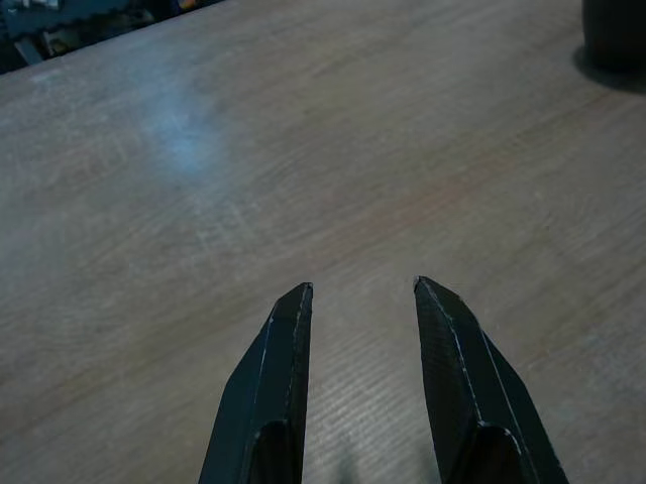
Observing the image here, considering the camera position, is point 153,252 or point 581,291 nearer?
point 581,291

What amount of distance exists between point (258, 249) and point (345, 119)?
124 mm

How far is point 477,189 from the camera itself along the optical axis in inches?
9.43

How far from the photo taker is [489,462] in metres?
0.067

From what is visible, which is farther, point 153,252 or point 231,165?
point 231,165

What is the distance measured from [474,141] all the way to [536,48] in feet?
0.423

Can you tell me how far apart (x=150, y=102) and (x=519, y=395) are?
35.4 centimetres

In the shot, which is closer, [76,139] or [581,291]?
[581,291]

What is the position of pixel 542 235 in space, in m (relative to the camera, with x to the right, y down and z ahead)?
(0.111, -0.004, 0.214)

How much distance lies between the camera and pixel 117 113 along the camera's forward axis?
333 millimetres

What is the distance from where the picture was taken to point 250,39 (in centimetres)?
38.7

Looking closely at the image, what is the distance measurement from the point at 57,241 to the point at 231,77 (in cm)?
19.2

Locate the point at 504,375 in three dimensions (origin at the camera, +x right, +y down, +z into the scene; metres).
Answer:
(0.030, 0.023, 0.071)

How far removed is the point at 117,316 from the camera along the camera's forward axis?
0.703 feet

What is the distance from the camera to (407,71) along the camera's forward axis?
0.330 metres

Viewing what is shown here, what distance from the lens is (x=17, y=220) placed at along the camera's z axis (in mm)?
263

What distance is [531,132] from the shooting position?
26.4cm

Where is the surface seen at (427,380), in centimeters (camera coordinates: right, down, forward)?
(2.2, 3.0, 9.1)

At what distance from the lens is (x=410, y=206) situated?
0.239 metres

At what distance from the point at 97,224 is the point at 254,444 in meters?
0.239

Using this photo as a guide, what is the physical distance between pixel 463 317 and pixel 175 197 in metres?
0.225

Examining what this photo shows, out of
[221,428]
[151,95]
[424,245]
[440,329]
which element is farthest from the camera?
[151,95]

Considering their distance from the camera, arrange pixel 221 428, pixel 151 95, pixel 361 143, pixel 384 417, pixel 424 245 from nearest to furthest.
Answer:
pixel 221 428 < pixel 384 417 < pixel 424 245 < pixel 361 143 < pixel 151 95
